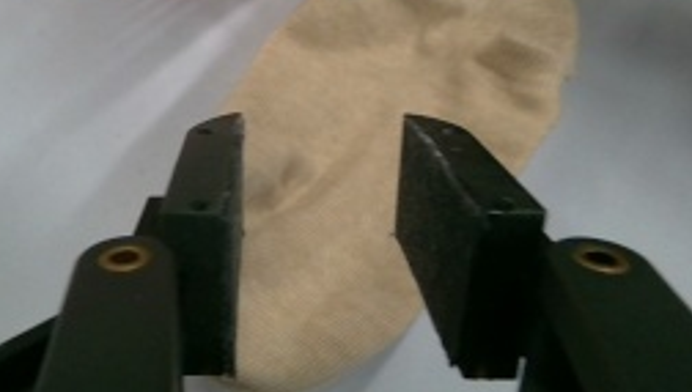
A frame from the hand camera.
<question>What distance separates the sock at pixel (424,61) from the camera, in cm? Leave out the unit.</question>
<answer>18.9</answer>
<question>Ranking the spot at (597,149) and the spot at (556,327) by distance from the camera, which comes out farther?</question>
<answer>spot at (597,149)</answer>
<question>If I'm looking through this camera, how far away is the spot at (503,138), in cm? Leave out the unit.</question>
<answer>18.4</answer>
